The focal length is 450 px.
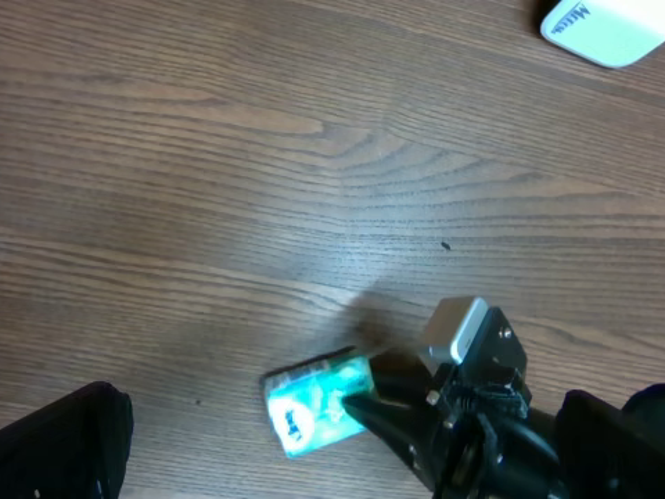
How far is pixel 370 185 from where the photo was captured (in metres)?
0.348

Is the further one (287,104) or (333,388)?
(287,104)

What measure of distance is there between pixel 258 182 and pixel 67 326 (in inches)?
6.56

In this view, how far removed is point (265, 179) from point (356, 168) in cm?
7.0

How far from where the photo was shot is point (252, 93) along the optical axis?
1.102 feet

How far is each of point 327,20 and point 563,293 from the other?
0.291m

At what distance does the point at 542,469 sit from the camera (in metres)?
0.230

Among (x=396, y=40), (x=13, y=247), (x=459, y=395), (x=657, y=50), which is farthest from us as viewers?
(x=657, y=50)

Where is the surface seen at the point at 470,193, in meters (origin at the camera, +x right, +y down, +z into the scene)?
(0.111, -0.045, 0.361)

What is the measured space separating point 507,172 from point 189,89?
0.257 meters

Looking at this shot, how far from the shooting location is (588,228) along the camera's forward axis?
0.377 meters

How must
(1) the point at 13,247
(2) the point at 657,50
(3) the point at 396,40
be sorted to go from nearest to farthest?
1. (1) the point at 13,247
2. (3) the point at 396,40
3. (2) the point at 657,50

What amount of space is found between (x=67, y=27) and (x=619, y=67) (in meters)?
0.444

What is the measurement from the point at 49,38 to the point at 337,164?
0.724 ft

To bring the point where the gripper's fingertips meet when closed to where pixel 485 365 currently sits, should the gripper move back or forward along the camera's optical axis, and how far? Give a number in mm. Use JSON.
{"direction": "forward", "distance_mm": 128}

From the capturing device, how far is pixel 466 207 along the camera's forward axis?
1.180ft

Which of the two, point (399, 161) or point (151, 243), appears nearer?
point (151, 243)

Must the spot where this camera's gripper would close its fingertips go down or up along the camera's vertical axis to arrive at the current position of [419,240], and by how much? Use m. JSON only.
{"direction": "up", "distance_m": 0.041}

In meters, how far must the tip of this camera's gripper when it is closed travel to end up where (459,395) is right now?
0.150

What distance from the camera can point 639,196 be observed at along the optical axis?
1.264 feet

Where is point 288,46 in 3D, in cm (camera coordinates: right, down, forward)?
(-3.3, -15.4, 34.1)

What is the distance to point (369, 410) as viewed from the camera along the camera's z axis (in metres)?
0.290

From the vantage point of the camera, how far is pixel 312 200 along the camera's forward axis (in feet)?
1.117

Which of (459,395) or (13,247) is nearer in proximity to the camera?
(459,395)

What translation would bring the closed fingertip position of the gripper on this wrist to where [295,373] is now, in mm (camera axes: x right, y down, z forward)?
(-26, 52, 218)

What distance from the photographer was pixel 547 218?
371 mm

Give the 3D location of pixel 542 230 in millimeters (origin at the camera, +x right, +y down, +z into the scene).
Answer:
(174, -16, 370)
